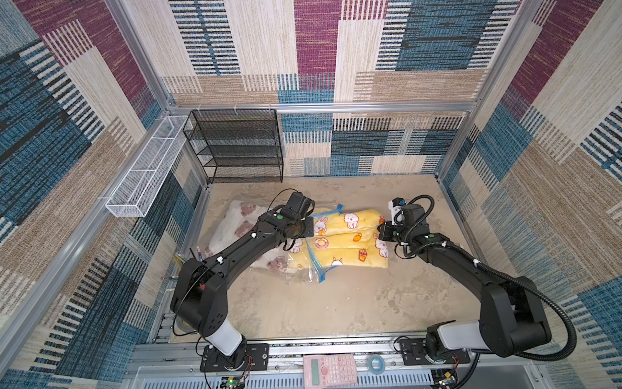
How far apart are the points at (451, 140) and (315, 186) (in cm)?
65.6
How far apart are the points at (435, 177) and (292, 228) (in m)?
0.930
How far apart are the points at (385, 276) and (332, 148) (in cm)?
60.1
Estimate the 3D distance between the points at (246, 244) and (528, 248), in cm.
84.5
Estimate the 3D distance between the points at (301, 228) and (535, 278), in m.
0.721
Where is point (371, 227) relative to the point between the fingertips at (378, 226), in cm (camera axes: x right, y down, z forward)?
-3.0, 0.3, -0.5
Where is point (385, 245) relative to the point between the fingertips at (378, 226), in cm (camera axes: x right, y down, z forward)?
1.8, 6.6, -2.9
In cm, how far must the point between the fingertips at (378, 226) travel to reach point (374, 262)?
13.0
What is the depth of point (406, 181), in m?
1.219
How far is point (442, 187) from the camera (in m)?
1.243
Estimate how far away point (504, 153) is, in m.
0.845
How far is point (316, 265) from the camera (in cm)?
81.6
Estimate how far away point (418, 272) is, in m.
0.916
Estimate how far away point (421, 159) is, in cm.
119.9
